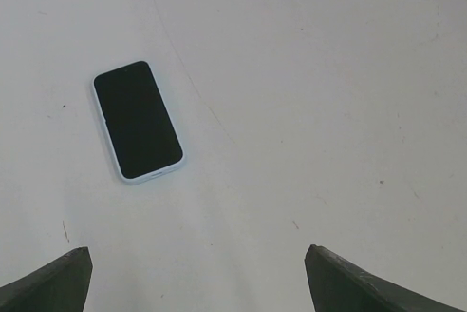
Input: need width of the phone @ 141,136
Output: ~7.1 cm
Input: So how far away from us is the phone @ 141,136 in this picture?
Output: ~41.1 cm
